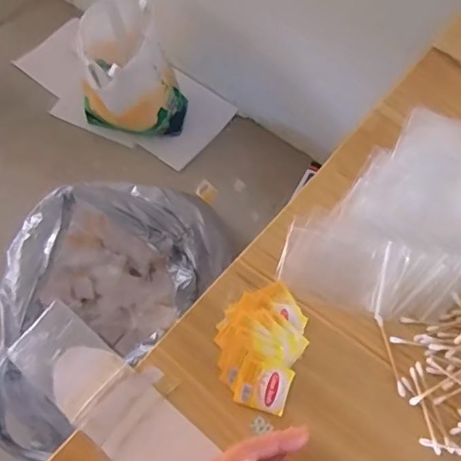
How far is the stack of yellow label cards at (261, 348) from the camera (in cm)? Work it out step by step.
Edge pixels: (277, 281), (277, 416)
Actual size ≈ 12.5 cm
Apparent size = 416 − 281 = 135 px
Focal length ≈ 520 px
Distance = focal length × actual size / apparent size = 520 × 12.5 / 135 = 48.1 cm
